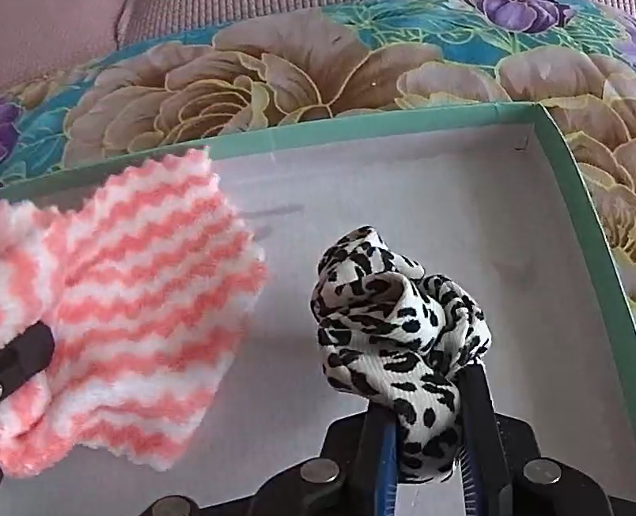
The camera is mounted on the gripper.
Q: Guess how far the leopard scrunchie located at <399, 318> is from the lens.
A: It's roughly 10.9 cm from the lens.
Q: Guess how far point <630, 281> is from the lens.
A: It's roughly 17.0 cm from the lens.
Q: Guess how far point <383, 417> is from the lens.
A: It's roughly 9.6 cm from the lens.
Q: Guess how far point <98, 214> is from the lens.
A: It's roughly 18.3 cm from the lens.
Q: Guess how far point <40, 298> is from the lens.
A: It's roughly 15.5 cm from the lens.
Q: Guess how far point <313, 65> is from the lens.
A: It's roughly 27.1 cm from the lens.
